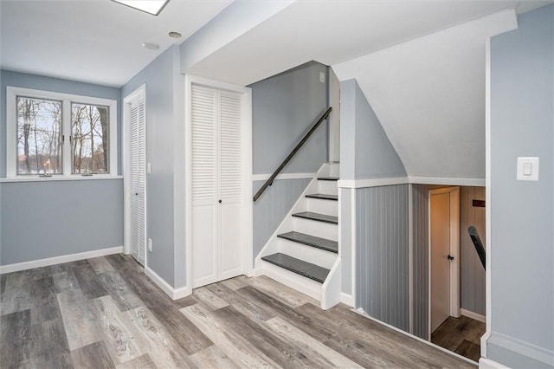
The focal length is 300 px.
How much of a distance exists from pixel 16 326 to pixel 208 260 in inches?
61.2

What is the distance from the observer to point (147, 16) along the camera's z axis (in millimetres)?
2229

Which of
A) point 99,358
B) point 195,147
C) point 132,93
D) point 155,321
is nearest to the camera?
point 99,358

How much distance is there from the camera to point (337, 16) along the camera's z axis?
1674 millimetres

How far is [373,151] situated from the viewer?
2.70 meters

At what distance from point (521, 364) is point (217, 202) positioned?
8.54 ft

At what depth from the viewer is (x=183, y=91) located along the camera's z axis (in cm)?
282

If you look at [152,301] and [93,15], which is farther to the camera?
[152,301]

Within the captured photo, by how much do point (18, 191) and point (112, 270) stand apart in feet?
4.75

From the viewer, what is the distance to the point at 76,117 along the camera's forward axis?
4.00 metres

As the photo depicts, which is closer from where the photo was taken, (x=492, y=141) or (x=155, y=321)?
(x=492, y=141)

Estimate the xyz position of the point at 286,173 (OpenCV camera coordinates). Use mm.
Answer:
(121, -131, 3625)

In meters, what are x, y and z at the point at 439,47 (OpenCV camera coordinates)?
(1.05, -0.89, 1.94)

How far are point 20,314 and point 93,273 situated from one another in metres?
0.98

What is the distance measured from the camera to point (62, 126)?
12.8 feet

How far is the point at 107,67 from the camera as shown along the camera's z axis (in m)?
3.39

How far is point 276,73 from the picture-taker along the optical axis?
9.03 feet

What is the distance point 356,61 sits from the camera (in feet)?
7.77

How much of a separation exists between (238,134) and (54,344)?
2.34 m

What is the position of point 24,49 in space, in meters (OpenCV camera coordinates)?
(-2.42, -1.29, 2.87)

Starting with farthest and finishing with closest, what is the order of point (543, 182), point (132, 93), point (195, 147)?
point (132, 93)
point (195, 147)
point (543, 182)

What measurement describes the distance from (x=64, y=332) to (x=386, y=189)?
2.91 meters

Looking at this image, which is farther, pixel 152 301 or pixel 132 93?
pixel 132 93
